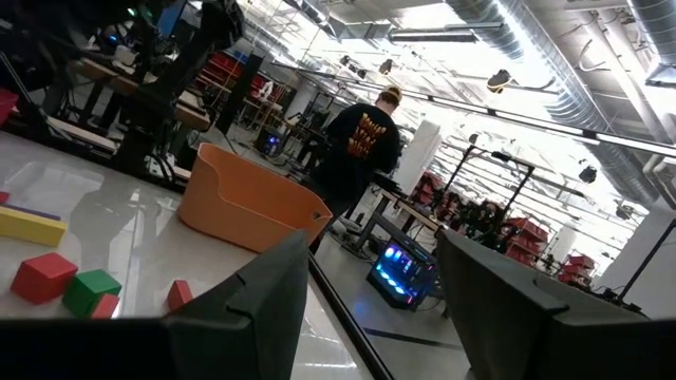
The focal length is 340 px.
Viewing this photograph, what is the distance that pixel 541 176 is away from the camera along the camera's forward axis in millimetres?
4443

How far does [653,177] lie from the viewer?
12.299ft

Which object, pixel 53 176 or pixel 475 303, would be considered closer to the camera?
pixel 475 303

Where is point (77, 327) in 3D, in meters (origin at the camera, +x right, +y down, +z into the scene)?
(-0.027, 0.014, 0.036)

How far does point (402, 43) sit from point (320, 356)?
5.017m

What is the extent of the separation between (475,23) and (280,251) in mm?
3767

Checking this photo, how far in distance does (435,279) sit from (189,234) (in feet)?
10.316

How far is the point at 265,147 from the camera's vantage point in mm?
4937

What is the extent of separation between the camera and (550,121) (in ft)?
12.595

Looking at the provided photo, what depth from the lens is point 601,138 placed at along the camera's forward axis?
3.469 meters

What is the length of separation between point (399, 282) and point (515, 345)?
11.130 ft

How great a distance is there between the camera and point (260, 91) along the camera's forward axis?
193.16 inches

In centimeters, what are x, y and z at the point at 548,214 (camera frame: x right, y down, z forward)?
(276.6, 31.0, 439.6)

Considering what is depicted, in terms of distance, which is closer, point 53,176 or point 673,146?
point 53,176

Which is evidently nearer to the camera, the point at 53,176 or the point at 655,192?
the point at 53,176

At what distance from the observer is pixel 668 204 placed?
3.845 metres

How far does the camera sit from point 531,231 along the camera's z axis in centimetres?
412.2

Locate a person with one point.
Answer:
(359, 148)
